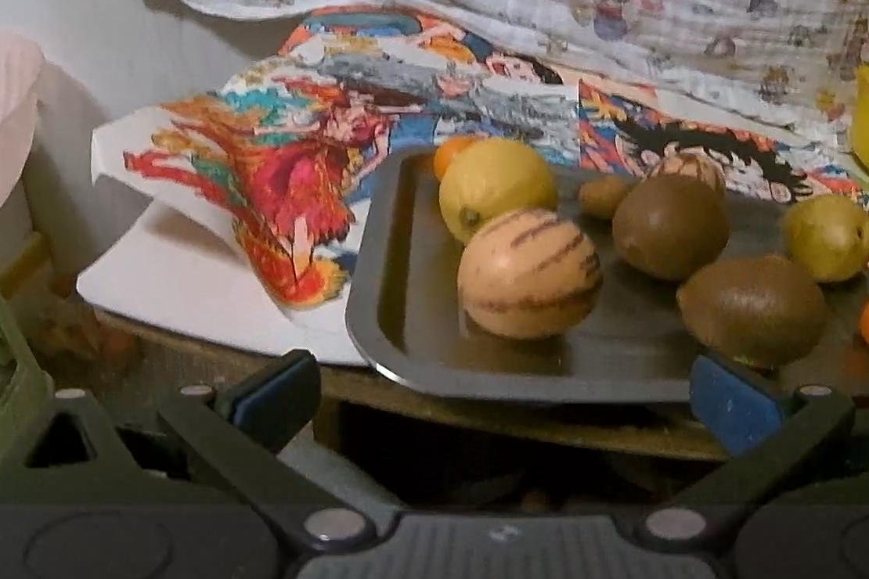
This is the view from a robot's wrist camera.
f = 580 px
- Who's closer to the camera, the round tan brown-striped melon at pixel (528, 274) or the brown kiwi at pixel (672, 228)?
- the round tan brown-striped melon
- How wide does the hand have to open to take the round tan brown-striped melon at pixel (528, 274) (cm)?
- 5.3 centimetres
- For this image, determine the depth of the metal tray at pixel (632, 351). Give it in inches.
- 9.5 inches
